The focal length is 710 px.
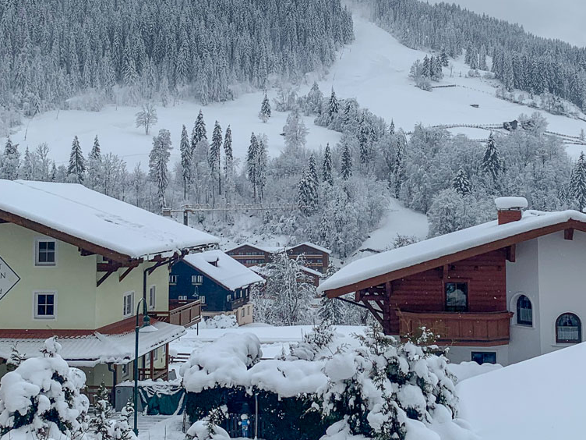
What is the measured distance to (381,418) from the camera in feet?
26.3

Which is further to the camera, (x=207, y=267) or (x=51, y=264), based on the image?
(x=207, y=267)

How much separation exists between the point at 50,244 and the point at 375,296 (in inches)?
515

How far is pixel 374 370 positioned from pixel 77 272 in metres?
21.6

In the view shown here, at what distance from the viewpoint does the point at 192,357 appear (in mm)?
22849

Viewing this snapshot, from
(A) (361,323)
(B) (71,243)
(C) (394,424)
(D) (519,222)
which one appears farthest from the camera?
(A) (361,323)

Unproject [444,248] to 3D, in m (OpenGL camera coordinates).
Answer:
(4.55, -0.84, -21.30)

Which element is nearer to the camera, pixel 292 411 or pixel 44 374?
pixel 44 374

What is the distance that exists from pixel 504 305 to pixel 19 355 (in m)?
14.3

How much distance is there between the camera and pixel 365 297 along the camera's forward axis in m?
23.3

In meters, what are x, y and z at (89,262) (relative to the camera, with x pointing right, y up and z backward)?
(-7.74, -1.58, -27.90)

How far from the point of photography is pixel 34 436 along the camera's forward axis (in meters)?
12.3

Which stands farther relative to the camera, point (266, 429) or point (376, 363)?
point (266, 429)

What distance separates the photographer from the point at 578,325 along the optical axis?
70.7 ft

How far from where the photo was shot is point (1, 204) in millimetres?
26512

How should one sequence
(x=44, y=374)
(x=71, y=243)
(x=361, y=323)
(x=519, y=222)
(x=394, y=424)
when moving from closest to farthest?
(x=394, y=424) < (x=44, y=374) < (x=519, y=222) < (x=71, y=243) < (x=361, y=323)

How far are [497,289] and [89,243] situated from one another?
14.2 meters

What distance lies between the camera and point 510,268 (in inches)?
880

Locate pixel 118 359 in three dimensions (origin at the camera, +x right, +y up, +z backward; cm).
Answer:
(-620, -494, -2643)

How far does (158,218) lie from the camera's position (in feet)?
125

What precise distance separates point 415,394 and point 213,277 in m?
57.7

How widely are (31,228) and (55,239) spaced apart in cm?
120

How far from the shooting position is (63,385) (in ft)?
43.6
